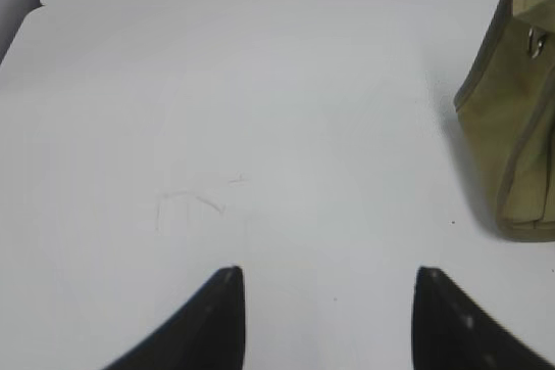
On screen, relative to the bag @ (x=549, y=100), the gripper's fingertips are lower.
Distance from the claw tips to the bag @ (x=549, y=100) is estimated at 27.2 cm.
